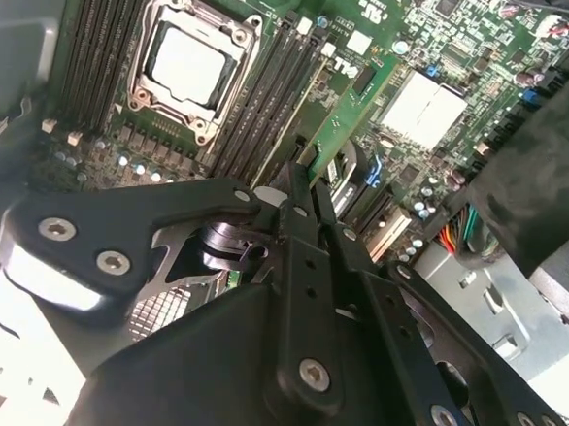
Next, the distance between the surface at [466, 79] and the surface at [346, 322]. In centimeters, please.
around 23.4 cm
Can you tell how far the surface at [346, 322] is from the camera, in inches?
around 3.7 in
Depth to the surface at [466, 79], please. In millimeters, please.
around 263 mm
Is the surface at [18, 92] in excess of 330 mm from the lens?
no
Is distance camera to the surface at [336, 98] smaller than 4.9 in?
no
